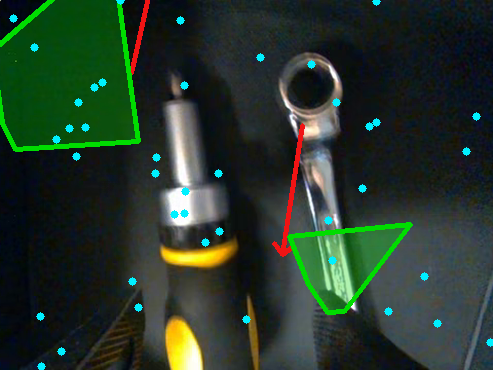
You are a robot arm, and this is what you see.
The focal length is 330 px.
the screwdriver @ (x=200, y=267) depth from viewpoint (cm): 9.8
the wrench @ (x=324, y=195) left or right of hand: right
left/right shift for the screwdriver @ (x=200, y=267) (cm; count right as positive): -0.8
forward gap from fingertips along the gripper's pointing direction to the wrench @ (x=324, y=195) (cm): 3.0
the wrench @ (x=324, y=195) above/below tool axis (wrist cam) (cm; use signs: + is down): -2.0
